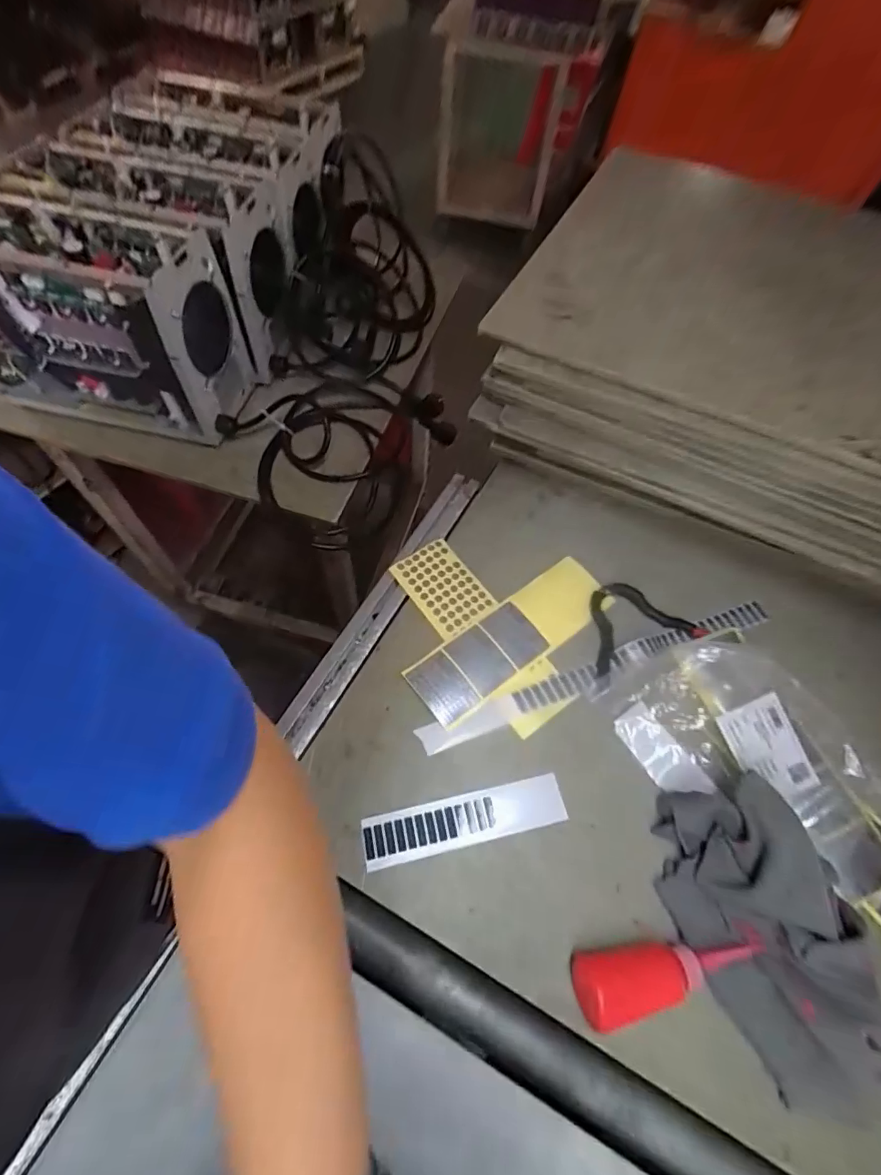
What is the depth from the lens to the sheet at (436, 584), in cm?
61.2
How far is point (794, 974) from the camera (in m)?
0.386
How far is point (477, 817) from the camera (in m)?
0.478
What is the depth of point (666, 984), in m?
0.394
